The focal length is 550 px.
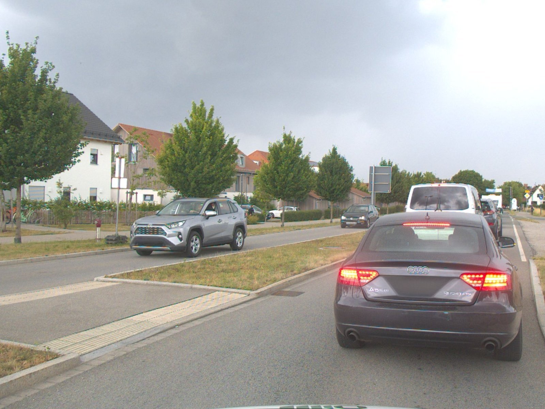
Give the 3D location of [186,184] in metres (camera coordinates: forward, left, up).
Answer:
(29.64, 4.60, 1.02)

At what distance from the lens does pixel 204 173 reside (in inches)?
1146

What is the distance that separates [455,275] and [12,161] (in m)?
17.5

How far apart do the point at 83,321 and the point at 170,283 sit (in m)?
2.93

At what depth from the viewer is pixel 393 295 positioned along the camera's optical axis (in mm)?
4846

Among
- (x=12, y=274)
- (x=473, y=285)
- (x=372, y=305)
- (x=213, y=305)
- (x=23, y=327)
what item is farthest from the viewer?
(x=12, y=274)

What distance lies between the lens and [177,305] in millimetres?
8226

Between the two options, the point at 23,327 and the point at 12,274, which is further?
the point at 12,274

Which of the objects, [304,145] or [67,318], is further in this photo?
[304,145]

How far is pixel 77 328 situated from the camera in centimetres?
668

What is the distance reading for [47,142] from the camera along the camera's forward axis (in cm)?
2001

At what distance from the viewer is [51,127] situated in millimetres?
19391

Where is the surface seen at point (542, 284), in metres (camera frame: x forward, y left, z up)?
(9.36, -4.68, -1.32)

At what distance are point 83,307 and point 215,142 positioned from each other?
22.3 metres

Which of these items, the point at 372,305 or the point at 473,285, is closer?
the point at 473,285

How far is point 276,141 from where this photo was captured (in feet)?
134

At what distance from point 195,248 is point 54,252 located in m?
4.31

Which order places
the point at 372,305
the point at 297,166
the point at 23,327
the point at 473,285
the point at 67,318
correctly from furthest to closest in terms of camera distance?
the point at 297,166 > the point at 67,318 > the point at 23,327 > the point at 372,305 > the point at 473,285

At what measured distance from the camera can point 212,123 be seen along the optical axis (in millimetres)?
30326

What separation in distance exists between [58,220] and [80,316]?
2977 cm

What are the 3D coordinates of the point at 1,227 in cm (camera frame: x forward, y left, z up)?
(3157, 1521, -123)

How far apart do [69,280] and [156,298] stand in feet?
10.2

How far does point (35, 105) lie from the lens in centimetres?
1912
